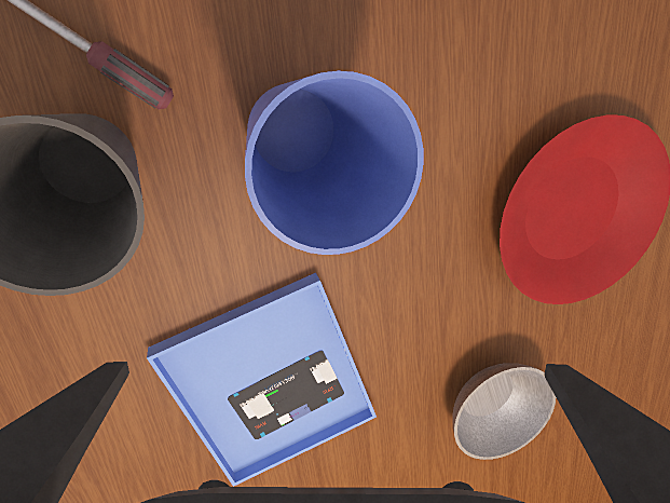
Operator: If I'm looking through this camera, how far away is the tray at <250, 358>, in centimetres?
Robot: Roughly 38.2 cm.
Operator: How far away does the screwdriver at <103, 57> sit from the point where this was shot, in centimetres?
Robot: Roughly 26.7 cm.
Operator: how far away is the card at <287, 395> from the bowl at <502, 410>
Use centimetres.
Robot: Roughly 22.2 cm.
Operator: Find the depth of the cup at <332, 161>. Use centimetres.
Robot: Roughly 32.2 cm.
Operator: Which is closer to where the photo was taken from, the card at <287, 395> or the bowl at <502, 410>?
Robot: The card.
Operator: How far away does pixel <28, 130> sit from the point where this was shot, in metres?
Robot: Roughly 0.246 m.
